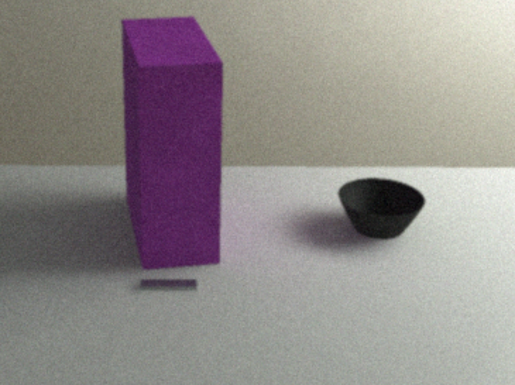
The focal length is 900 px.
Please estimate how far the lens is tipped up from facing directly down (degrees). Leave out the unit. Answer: 63
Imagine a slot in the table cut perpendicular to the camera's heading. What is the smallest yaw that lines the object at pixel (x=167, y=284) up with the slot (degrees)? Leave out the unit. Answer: 4
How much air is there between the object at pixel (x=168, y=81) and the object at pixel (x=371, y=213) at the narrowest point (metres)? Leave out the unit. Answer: 0.16
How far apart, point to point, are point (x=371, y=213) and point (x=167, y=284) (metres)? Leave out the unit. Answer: 0.31
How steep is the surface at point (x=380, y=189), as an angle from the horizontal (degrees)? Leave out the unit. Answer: 64
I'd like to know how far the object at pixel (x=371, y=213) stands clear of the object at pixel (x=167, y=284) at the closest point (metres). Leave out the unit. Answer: 0.22
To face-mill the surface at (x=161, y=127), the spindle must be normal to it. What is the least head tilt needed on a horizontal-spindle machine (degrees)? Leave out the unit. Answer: 0
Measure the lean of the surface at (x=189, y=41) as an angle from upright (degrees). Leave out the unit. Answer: 90
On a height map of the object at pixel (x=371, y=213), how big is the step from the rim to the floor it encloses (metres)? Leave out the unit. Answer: 0.04
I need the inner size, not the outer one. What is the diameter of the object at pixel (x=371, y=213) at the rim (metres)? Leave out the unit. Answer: 0.10
